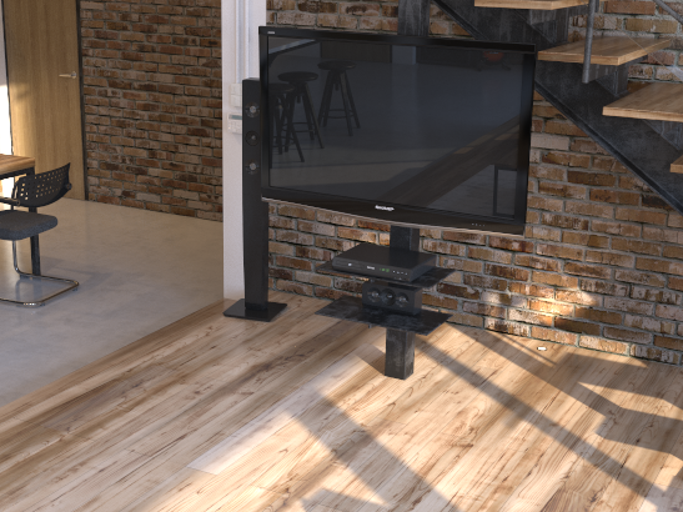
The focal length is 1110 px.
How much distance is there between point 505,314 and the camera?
5495 mm

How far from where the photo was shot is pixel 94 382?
15.7ft

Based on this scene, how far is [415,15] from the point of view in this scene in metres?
4.48

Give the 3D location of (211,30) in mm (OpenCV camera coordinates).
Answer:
(-934, -1619, 7955)

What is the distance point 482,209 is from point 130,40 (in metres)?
4.68

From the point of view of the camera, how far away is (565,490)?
3.97m

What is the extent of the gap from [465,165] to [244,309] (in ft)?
5.88

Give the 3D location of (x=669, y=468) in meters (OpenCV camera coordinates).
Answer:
(1.23, 0.80, 4.15)

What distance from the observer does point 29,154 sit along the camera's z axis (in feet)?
29.6

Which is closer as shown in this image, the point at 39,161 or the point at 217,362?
the point at 217,362

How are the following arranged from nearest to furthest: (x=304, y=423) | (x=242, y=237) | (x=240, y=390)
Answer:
(x=304, y=423)
(x=240, y=390)
(x=242, y=237)

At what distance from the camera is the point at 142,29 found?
823cm

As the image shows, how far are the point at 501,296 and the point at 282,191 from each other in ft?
4.38

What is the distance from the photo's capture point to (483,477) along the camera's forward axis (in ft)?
13.3

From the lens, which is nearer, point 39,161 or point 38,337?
point 38,337

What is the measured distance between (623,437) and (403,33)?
1846 millimetres

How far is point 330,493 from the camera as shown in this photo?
3.89m

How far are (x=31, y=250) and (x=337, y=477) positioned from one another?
139 inches

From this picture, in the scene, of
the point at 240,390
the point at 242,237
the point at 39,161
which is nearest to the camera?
the point at 240,390

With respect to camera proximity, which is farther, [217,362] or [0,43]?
[0,43]

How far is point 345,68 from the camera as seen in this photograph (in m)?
4.51

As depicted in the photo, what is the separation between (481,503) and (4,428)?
1.89 meters

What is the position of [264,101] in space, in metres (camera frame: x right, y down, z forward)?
(-0.33, -0.66, 4.73)
